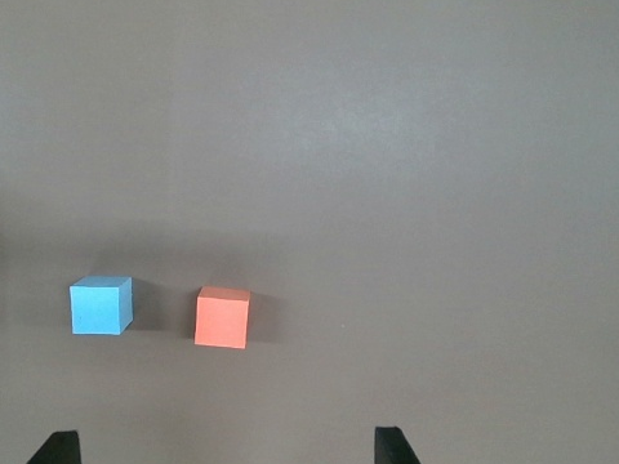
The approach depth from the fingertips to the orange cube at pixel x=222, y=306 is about 43 cm.
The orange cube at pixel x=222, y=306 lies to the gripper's left.
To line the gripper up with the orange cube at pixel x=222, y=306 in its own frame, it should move 3 cm left and 5 cm down.
